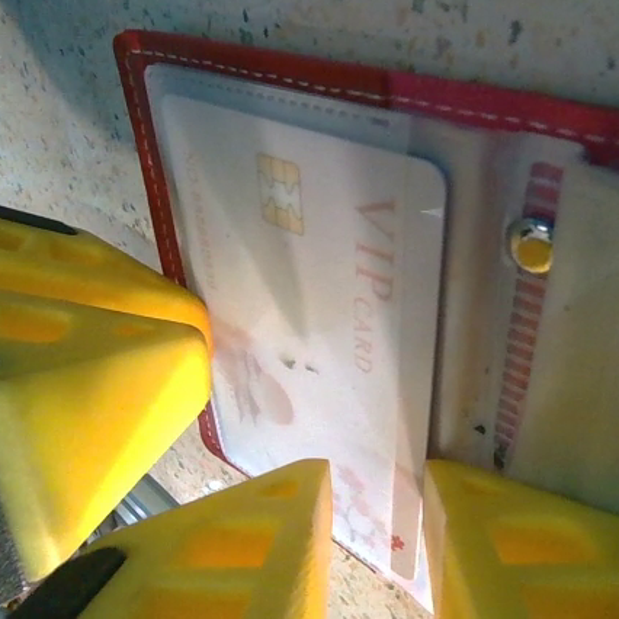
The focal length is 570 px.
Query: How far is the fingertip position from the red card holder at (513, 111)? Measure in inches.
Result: It measures 2.5 in.
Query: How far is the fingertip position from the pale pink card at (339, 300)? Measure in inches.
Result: It measures 1.2 in.
